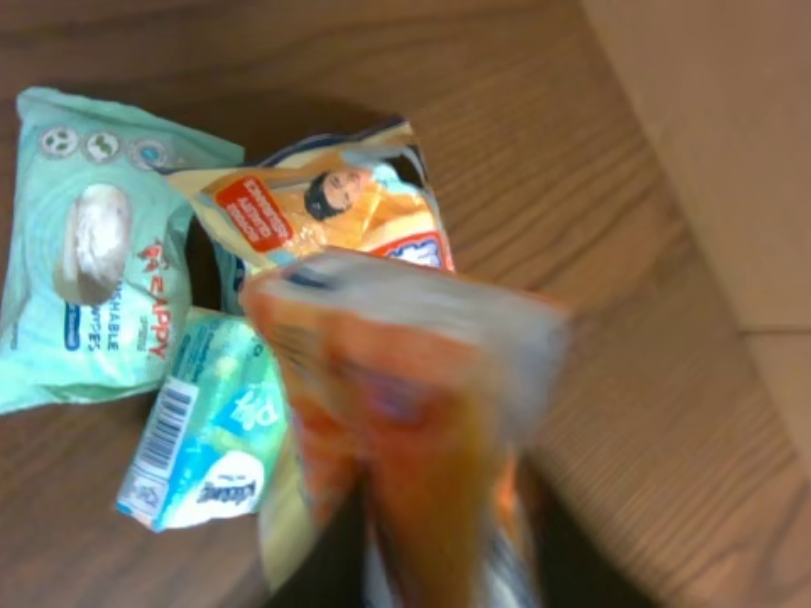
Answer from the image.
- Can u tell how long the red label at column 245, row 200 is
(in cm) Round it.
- 3 centimeters.
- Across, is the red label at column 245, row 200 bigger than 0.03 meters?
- No.
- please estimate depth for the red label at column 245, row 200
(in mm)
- 197 millimeters.
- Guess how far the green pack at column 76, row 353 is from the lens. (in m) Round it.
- 0.18 meters.
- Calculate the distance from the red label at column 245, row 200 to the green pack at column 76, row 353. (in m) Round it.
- 0.08 meters.
